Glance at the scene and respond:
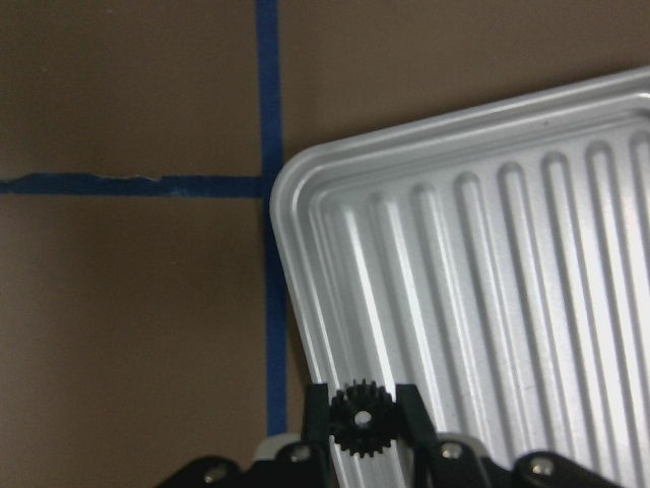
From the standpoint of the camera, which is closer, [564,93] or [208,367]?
[564,93]

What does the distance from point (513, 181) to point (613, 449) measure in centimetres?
14.6

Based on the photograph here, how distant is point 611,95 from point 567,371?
0.433ft

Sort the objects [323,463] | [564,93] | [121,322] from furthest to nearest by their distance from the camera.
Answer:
1. [121,322]
2. [564,93]
3. [323,463]

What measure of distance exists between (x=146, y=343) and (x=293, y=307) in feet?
0.248

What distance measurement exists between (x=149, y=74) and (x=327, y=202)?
10.1 cm

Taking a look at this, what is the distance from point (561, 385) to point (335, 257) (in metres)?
0.128

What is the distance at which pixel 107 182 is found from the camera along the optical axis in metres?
0.225

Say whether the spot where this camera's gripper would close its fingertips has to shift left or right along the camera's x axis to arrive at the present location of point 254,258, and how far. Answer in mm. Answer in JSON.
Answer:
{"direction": "left", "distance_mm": 47}

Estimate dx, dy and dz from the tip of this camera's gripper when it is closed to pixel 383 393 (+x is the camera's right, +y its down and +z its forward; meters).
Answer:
(0.006, -0.011, -0.012)

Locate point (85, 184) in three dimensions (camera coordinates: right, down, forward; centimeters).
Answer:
(-11.5, -2.8, 22.5)

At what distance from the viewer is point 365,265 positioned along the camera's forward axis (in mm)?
227

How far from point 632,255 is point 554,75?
0.093m

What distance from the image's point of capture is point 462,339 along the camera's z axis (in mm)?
231

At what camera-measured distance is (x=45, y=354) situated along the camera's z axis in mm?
237

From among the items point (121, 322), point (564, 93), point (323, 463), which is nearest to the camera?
point (323, 463)

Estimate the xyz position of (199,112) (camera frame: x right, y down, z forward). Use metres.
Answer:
(-0.059, -0.061, 0.220)

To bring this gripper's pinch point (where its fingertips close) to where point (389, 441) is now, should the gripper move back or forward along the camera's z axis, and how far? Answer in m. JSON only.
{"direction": "back", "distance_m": 0.038}

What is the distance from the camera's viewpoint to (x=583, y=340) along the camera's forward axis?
23.0cm

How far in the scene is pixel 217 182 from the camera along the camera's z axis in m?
0.224

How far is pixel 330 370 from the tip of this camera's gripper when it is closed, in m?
0.072

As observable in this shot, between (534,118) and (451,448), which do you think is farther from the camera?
(534,118)

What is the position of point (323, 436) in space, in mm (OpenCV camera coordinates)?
(-1, 50, 124)

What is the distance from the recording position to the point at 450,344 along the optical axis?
0.231m

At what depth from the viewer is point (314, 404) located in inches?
5.60

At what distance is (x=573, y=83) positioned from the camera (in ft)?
0.704
